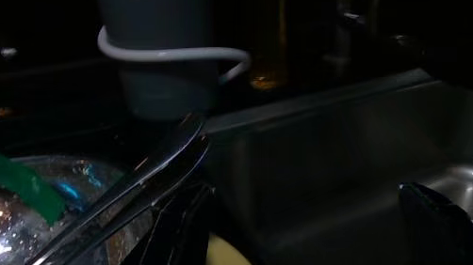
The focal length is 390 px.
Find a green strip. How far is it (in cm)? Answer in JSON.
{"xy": [11, 180], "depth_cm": 19.5}
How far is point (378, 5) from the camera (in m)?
0.486
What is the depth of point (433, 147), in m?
0.604
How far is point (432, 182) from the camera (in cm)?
62.3
